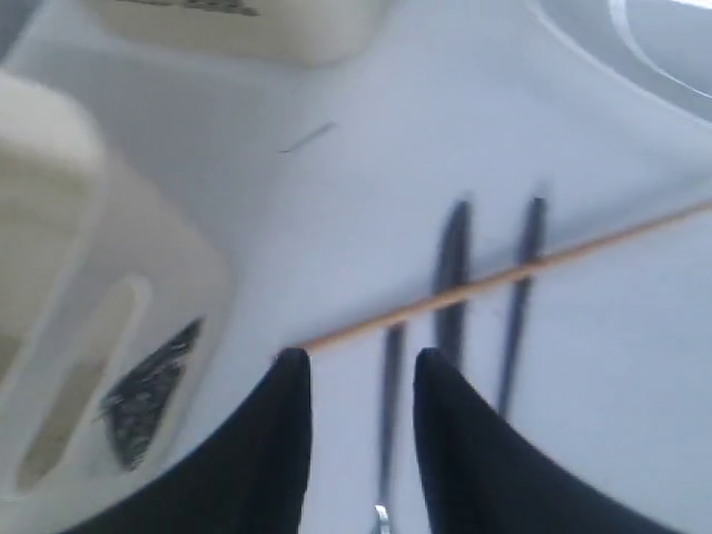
Tell me the gap between the fingertips and the chopstick at (465, 292). I need it in meters. Digits only.
0.181
